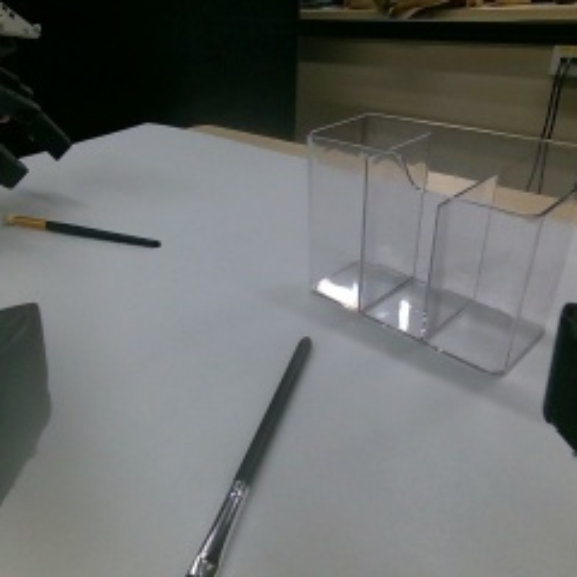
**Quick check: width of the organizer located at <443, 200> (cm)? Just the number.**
12.9

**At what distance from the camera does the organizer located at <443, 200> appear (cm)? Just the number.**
23.7

